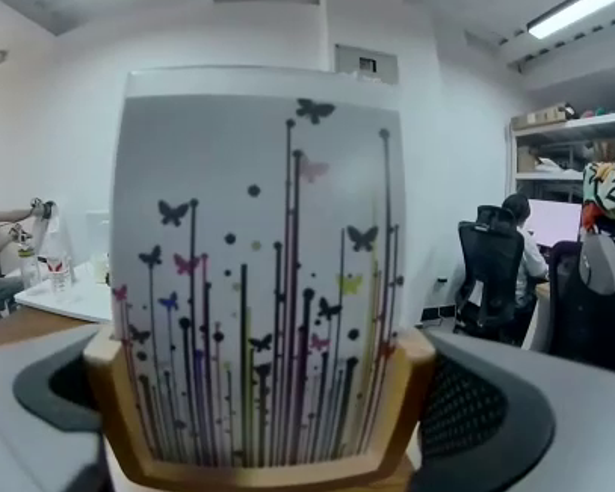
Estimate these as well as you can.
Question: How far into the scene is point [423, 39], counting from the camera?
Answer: ~1.40 meters

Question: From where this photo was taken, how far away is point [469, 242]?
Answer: ~1.52 meters

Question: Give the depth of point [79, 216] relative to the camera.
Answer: ~1.34 meters

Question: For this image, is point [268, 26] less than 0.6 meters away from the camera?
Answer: no

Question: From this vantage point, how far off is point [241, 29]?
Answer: ~1.28 meters

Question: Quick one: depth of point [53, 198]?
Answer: ~1.23 meters

